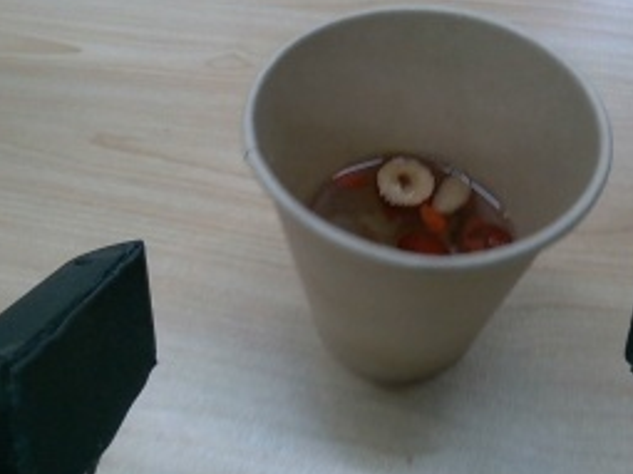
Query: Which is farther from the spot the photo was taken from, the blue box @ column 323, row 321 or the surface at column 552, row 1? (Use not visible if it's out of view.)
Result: not visible
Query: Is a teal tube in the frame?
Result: Nope.
